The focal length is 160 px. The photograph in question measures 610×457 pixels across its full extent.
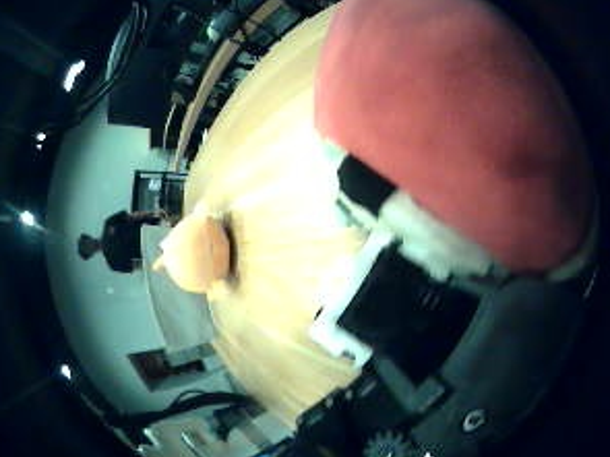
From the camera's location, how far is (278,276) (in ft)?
0.49

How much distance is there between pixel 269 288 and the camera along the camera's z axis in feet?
0.53

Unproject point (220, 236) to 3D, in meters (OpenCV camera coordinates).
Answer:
(-0.113, 0.011, 0.193)

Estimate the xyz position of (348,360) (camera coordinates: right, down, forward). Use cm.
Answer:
(3.4, 10.8, 10.0)

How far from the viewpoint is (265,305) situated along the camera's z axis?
0.562 feet

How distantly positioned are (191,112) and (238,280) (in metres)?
0.50

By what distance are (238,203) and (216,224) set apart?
0.04m

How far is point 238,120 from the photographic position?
21.1 cm

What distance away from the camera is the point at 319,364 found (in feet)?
0.40

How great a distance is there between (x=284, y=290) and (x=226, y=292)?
102mm

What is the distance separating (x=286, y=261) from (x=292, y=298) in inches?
1.41

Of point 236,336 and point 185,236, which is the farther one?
point 236,336

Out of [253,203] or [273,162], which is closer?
[273,162]

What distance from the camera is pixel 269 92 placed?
0.15 metres

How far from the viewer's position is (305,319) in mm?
129

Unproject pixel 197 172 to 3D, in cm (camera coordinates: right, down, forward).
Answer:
(-34.8, -17.6, 42.4)

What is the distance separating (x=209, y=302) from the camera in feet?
1.22

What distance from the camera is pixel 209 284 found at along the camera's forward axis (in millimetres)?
187

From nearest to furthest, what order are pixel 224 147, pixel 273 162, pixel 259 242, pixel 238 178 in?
pixel 273 162 < pixel 259 242 < pixel 238 178 < pixel 224 147

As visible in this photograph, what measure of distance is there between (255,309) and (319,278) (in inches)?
5.07

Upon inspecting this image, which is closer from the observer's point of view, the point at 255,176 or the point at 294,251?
the point at 294,251

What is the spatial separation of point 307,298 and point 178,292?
1.257 ft

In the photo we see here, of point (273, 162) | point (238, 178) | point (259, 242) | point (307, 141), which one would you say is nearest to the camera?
point (307, 141)
